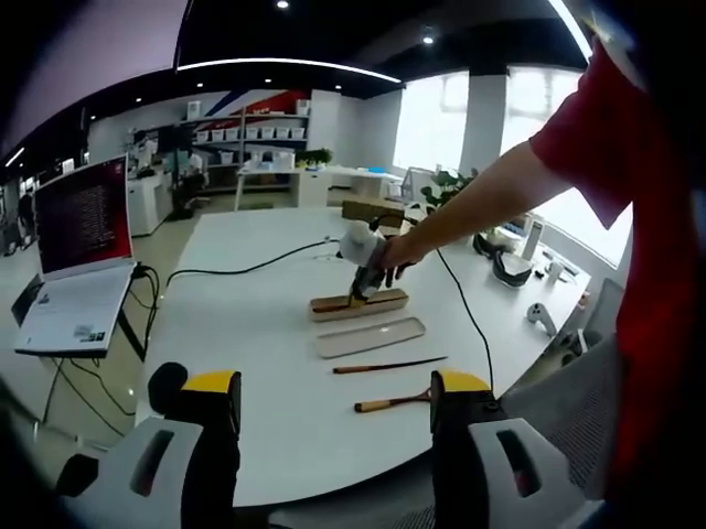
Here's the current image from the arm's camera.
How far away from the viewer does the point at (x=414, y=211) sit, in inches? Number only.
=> 42.8
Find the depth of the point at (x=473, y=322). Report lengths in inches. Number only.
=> 20.3
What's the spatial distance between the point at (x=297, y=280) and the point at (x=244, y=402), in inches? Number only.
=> 14.2
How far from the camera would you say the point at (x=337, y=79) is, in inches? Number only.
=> 175.3
